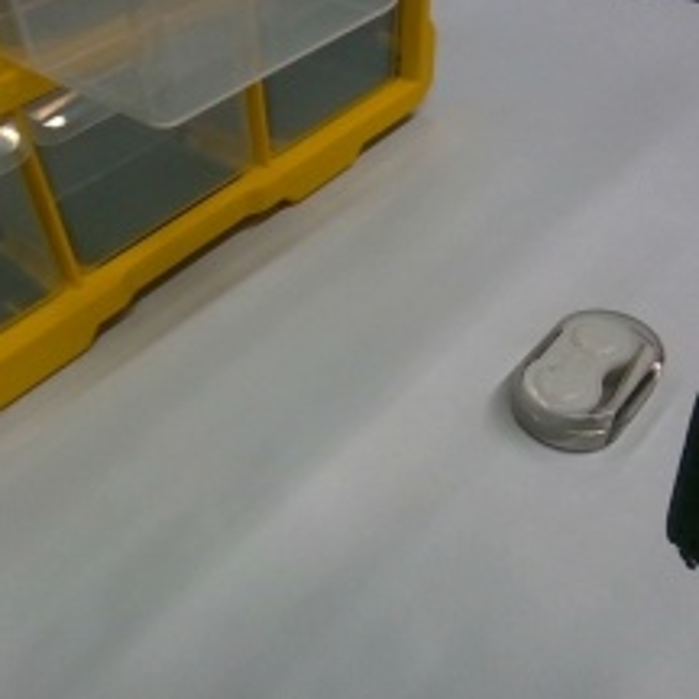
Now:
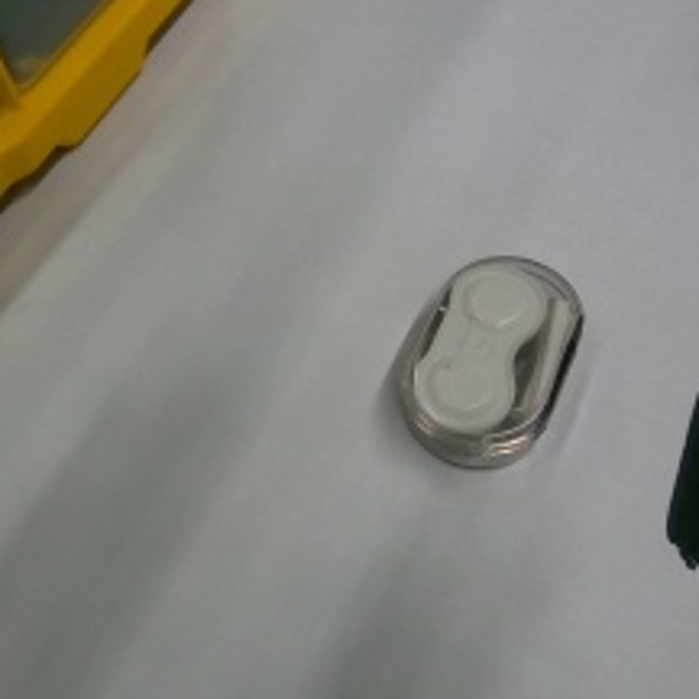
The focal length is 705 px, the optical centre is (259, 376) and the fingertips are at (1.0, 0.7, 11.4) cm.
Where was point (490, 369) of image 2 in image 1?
[584, 377]
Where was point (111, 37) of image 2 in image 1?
[340, 134]
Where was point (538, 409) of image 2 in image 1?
[618, 409]
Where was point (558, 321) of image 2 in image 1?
[643, 358]
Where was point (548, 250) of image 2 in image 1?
[648, 324]
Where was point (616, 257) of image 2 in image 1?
out of view
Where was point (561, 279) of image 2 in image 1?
[653, 334]
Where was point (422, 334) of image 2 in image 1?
[537, 346]
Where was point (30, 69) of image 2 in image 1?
[281, 143]
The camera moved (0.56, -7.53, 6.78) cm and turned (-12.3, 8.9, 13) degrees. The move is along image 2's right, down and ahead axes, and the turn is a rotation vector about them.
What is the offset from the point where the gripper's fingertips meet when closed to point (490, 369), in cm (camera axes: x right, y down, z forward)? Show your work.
Match in image 1: (584, 377)
Lens distortion: small
Corrected for the turn = (584, 377) rotated by (12.3, -8.9, -13) degrees = (443, 168)
Parallax in y = 168 - 369 = -201 px
Pixels from centre = 168 - 376 = -208 px
Depth = (focal length * move down - pixels from centre * move ahead) / parallax = (705 * (-7.53) - (-208) * 6.78) / (-201) = (-5308.65 - (-1410.24)) / (-201) = -3898.41 / (-201) = 19.4 cm
Right of the camera = (x - centre x) * depth / focal length = (490 - 259) * 19.4 / 705 = 6.4 cm
Down from the camera = (y - centre y) * depth / focal length = (369 - 376) * 19.4 / 705 = -0.2 cm
Offset = (right, down, depth) - fingertips = (6.4, -0.2, 19.4) - (1.0, 0.7, 11.4) = (5.4, -0.9, 8.0) cm
Is that point where the fingertips would close? no
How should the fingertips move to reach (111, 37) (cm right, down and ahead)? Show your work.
Match in image 1: (340, 134)
Lens distortion: small
Corrected for the turn = (340, 134) rotated by (12.3, -8.9, -13) degrees = (152, -52)
Parallax in y = -52 - 37 = -89 px
Pixels from centre = -52 - 376 = -428 px
Depth = (focal length * move down - pixels from centre * move ahead) / parallax = (705 * (-7.53) - (-428) * 6.78) / (-89) = (-5308.65 - (-2901.84)) / (-89) = -2406.81 / (-89) = 27.0 cm
Right of the camera = (x - centre x) * depth / focal length = (111 - 259) * 27.0 / 705 = -5.7 cm
Down from the camera = (y - centre y) * depth / focal length = (37 - 376) * 27.0 / 705 = -13.0 cm
Offset = (right, down, depth) - fingertips = (-5.7, -13.0, 27.0) - (1.0, 0.7, 11.4) = (-6.7, -13.7, 15.6) cm
Is that point where the fingertips would close? no
